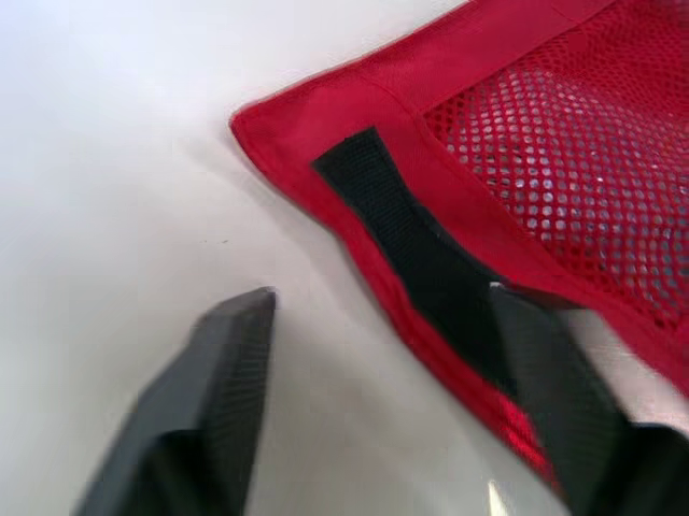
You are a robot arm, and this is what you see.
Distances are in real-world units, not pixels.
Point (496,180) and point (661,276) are 2.2 inches apart.
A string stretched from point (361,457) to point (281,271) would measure 1.9 inches.
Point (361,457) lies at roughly 3.7 inches from the camera.
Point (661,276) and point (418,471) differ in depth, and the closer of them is point (418,471).
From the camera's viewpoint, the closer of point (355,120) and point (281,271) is point (281,271).
